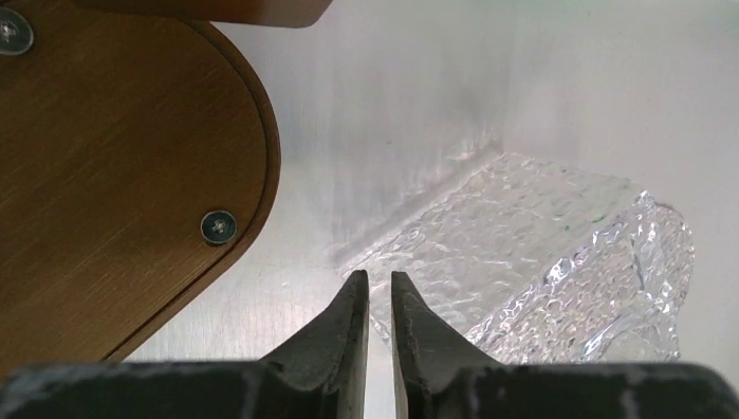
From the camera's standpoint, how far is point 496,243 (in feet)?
0.546

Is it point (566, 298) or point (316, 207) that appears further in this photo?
point (316, 207)

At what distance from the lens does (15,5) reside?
4.75 inches

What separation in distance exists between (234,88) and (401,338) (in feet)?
0.324

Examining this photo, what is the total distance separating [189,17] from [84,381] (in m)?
0.102

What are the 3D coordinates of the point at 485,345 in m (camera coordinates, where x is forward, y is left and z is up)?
(0.144, -0.038, -0.044)

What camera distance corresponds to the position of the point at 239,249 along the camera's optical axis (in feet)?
0.523

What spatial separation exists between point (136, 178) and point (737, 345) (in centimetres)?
46.2

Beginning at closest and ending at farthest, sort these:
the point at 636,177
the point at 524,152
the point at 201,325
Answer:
the point at 201,325 < the point at 524,152 < the point at 636,177

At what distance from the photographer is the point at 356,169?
0.645 feet

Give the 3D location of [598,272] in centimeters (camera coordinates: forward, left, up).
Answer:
(15.5, -8.0, -2.2)

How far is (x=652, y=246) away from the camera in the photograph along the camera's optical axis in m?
0.162

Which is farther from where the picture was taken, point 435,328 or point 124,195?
point 124,195

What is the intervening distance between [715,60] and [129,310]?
33.2 centimetres

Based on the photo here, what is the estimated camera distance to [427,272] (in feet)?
0.576

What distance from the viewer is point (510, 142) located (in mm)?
224

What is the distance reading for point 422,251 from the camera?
0.620 feet

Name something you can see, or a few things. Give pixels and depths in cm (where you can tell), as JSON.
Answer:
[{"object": "brown oval wooden board", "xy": [71, 181], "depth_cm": 13.5}, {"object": "clear pebbled square holder", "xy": [568, 255]}]
